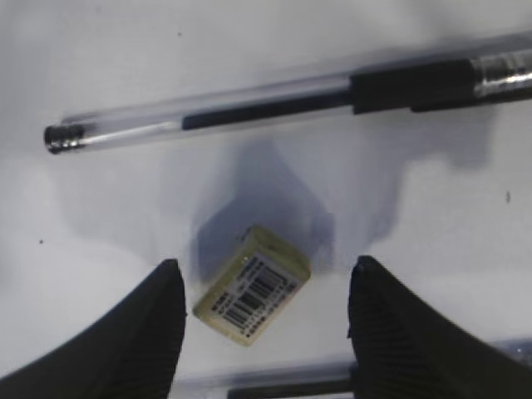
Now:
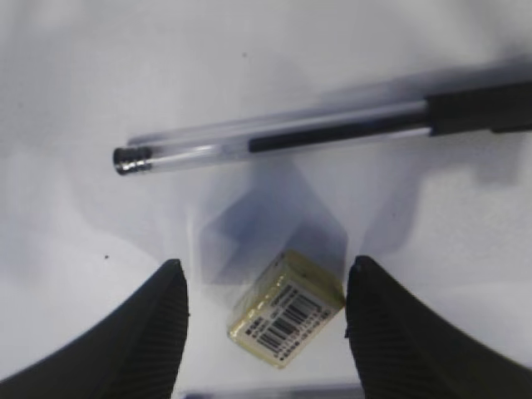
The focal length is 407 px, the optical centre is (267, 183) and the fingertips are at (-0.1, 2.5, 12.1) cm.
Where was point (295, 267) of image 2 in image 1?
[261, 239]
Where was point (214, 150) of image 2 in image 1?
[150, 128]
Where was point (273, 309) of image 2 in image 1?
[239, 283]
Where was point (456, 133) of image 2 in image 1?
[379, 111]
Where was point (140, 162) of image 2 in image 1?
[73, 141]
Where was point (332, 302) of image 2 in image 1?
[298, 275]
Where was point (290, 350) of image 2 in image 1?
[256, 326]
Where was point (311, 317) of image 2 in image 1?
[277, 291]
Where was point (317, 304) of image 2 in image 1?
[283, 277]
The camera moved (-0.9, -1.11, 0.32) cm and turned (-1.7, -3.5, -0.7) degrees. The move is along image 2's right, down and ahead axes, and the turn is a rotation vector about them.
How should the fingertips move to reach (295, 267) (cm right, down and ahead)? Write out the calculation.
Same point in image 1: (261, 239)
Lens distortion: small
Corrected for the turn = (261, 239) rotated by (1.7, 3.5, 0.7) degrees = (285, 227)
Shift in y = 227 - 267 = -40 px
Pixels from centre = 227 - 183 = 44 px
Depth = (focal length * move down - pixels from centre * move ahead) / shift = (407 * (-1.11) - 44 * 0.32) / (-40) = (-451.77 - 14.08) / (-40) = -465.85 / (-40) = 11.6 cm
Right of the camera = (x - centre x) * depth / focal length = (295 - 267) * 11.6 / 407 = 0.8 cm
Down from the camera = (y - centre y) * depth / focal length = (267 - 183) * 11.6 / 407 = 2.4 cm
From the fingertips = (right, down, depth) - fingertips = (0.8, 2.4, 11.6) - (-0.1, 2.5, 12.1) = (0.9, -0.1, -0.5) cm
If I closed now, would that point be between the fingertips? yes
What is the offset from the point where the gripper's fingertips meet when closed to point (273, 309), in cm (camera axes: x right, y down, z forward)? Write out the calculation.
Same point in image 1: (239, 283)
Lens distortion: small
Corrected for the turn = (239, 283) rotated by (1.7, 3.5, 0.7) degrees = (263, 270)
Shift in y = 270 - 309 = -39 px
Pixels from centre = 270 - 183 = 87 px
Depth = (focal length * move down - pixels from centre * move ahead) / shift = (407 * (-1.11) - 87 * 0.32) / (-39) = (-451.77 - 27.84) / (-39) = -479.61 / (-39) = 12.3 cm
Right of the camera = (x - centre x) * depth / focal length = (273 - 267) * 12.3 / 407 = 0.2 cm
Down from the camera = (y - centre y) * depth / focal length = (309 - 183) * 12.3 / 407 = 3.8 cm
From the fingertips = (right, down, depth) - fingertips = (0.2, 3.8, 12.3) - (-0.1, 2.5, 12.1) = (0.3, 1.3, 0.2) cm
If I closed now, would that point be between the fingertips? maybe
